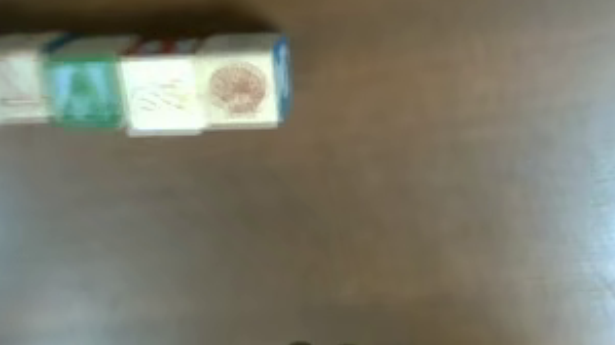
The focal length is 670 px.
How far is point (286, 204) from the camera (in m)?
0.31
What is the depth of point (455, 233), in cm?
30.4
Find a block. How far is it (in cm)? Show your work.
Location: (83, 64)
Edge pixels: (90, 37), (90, 126)
Apparent span = 126 - 37 = 89 px
Real span ≈ 3.7 cm
Depth = focal length · real span / apparent span = 670 · 3.7 / 89 = 27.9 cm
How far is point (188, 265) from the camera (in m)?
0.33
